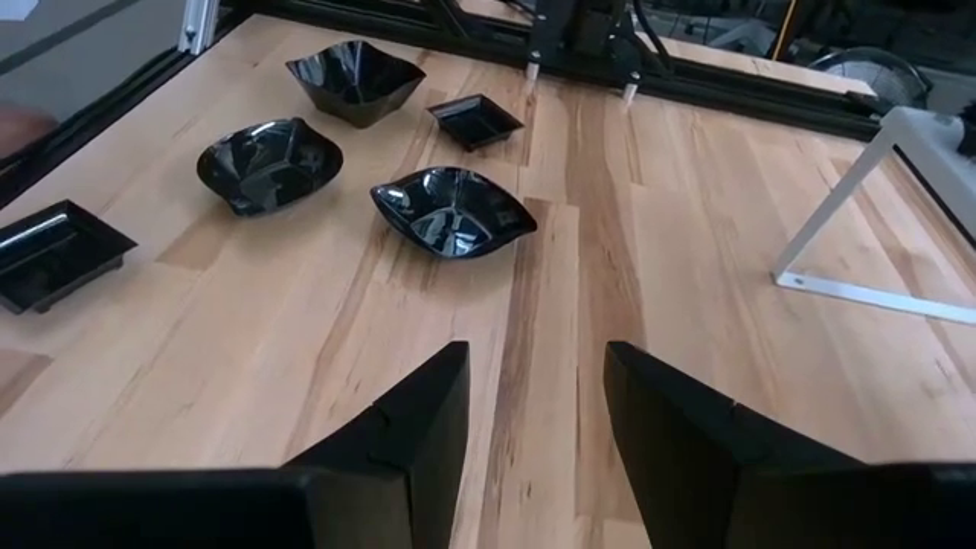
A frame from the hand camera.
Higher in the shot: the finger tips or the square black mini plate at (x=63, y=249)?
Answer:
the square black mini plate at (x=63, y=249)
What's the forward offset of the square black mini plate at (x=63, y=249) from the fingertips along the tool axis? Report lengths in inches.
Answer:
6.6
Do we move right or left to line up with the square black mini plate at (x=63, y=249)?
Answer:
left
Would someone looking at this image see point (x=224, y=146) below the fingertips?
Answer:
no
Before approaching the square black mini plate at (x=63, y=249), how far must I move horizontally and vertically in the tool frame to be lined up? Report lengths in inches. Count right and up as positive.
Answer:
(-10.1, -1.1)
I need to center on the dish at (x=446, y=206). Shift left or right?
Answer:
left
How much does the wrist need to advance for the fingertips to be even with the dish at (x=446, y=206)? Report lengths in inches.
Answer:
9.6
